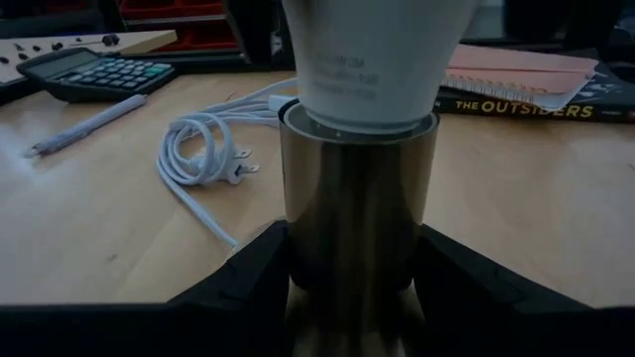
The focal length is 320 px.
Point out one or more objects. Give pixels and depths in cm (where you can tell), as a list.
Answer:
- pen (84, 126): 29.4 cm
- coiled white cord (209, 149)

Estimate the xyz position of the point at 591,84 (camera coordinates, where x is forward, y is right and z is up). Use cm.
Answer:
(27.8, 23.8, 8.5)

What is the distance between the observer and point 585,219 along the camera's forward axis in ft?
0.531

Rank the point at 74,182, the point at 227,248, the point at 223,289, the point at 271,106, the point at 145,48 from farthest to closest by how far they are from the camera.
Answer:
1. the point at 145,48
2. the point at 271,106
3. the point at 74,182
4. the point at 227,248
5. the point at 223,289

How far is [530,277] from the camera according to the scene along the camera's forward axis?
136 millimetres

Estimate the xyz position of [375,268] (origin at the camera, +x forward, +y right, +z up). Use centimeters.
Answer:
(8.2, 1.4, -2.2)

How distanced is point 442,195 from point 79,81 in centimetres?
41.4

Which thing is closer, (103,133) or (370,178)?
(370,178)

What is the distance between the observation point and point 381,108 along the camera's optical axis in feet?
0.212

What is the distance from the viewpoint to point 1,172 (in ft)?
0.809

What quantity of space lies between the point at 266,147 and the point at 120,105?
0.189 meters

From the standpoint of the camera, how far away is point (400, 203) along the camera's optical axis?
0.075 metres

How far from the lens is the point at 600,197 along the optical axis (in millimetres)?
175

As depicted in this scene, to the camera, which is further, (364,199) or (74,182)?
(74,182)

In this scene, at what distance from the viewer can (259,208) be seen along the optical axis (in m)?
0.189

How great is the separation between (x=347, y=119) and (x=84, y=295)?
14.9cm

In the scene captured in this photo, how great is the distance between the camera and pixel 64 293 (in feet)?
0.474

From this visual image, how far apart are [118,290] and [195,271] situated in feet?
0.112
